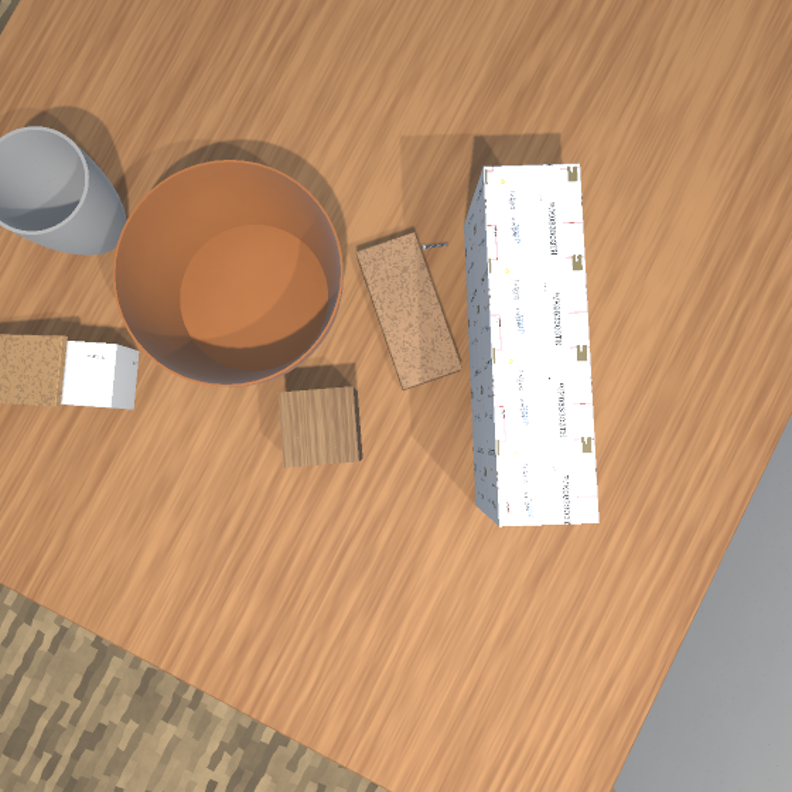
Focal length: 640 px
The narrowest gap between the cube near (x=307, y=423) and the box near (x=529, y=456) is 3.7 in.
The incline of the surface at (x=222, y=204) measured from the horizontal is 75°.
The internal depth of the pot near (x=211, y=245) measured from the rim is 3.4 in.
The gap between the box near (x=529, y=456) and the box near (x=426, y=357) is 0.3 in.
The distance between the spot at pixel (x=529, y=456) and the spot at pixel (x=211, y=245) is 12.8 in.
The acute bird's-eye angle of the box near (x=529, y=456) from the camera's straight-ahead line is 3°.
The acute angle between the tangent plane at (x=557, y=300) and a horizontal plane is 0°.
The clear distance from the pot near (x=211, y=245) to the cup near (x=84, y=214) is 1.1 in.
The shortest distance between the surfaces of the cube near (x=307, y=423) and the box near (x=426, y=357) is 1.4 in.
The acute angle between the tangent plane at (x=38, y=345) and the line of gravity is 73°.
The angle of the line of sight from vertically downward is 3°.
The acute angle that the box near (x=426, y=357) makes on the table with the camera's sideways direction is 71°.
